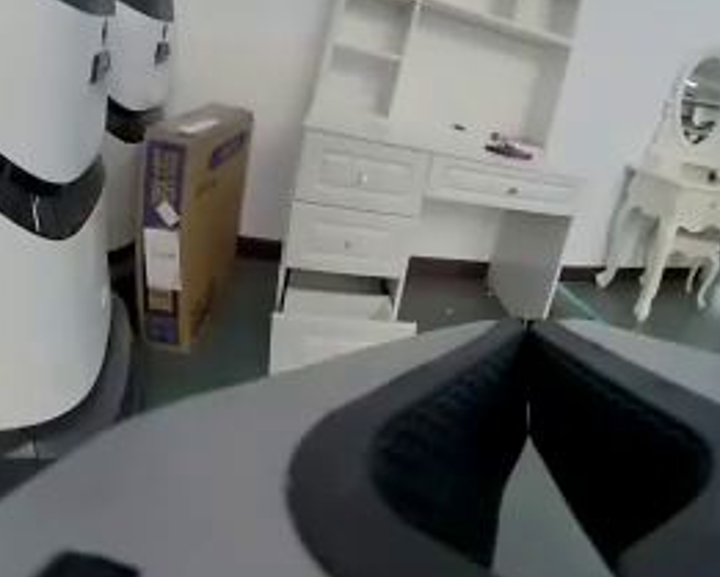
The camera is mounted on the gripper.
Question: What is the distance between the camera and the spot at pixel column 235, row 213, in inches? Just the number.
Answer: 69.1

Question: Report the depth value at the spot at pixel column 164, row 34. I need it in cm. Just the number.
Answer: 125.5

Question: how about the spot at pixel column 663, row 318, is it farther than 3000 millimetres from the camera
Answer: No

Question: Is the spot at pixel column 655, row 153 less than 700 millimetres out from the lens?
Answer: No

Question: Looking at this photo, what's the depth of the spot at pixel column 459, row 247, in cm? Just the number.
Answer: 209.0

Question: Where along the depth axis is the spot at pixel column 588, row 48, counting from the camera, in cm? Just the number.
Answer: 156.2

